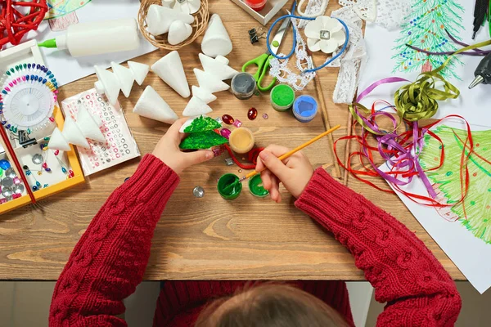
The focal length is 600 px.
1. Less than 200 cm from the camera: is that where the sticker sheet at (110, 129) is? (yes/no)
yes
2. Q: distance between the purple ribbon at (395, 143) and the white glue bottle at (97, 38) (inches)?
16.8 in
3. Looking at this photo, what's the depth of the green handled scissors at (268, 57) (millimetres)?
826 mm
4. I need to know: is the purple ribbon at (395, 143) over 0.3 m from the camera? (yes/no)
yes
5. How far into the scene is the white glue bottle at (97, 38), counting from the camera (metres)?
0.814 m
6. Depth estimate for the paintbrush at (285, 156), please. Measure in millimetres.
782 mm
